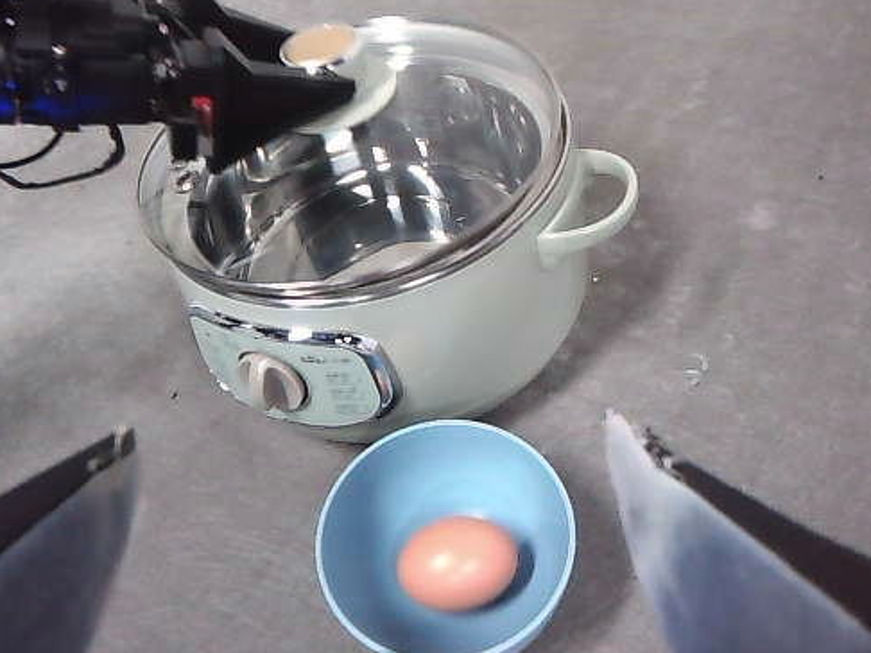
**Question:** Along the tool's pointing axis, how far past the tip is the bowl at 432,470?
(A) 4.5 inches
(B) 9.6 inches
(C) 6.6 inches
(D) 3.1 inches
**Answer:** B

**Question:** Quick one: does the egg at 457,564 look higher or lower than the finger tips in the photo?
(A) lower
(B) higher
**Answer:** A

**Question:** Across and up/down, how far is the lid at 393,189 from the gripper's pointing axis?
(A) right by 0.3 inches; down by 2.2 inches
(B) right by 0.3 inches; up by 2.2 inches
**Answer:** A

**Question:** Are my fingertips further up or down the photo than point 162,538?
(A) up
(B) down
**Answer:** A

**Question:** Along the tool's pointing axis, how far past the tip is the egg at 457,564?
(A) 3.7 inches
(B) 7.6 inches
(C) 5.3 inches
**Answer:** B

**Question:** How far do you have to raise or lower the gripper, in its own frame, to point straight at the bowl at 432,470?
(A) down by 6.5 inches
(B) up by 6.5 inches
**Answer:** A

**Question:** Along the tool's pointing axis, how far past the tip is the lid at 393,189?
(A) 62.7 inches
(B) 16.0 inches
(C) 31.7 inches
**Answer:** B

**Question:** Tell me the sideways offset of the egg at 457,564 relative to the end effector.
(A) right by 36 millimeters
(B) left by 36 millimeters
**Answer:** A

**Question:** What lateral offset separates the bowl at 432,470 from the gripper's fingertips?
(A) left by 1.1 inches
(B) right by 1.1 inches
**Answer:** B

